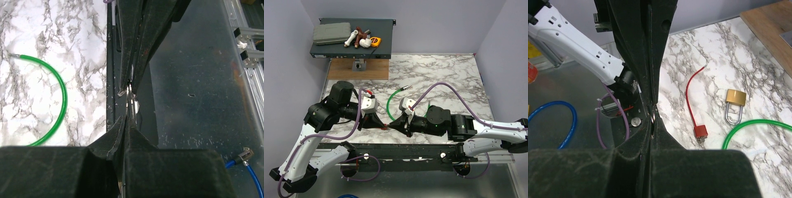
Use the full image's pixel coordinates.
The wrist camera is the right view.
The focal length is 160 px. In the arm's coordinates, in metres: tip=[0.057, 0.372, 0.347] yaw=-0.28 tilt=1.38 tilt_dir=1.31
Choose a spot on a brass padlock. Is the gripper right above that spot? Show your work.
Brass padlock: at (735, 99)
Spot straight below the gripper: (668, 166)
Error right in the image: about 0.212 m
Error up in the image: about 0.186 m
Image right, in the arm's axes = (cos(yaw), sin(yaw)) = (cos(-0.28), sin(-0.28)) = (0.961, -0.276)
Image up, in the arm's axes = (-sin(yaw), cos(yaw)) = (0.276, 0.961)
Move = error right * image right + error up * image up = 0.212 * (0.961, -0.276) + 0.186 * (0.276, 0.961) = (0.255, 0.120) m
Target = tip + move = (0.057, 0.372) + (0.255, 0.120) = (0.312, 0.492) m
Length of the move = sqrt(0.255^2 + 0.120^2) = 0.282 m
Lined up (within 0.02 m)? 0.282 >= 0.02, so no
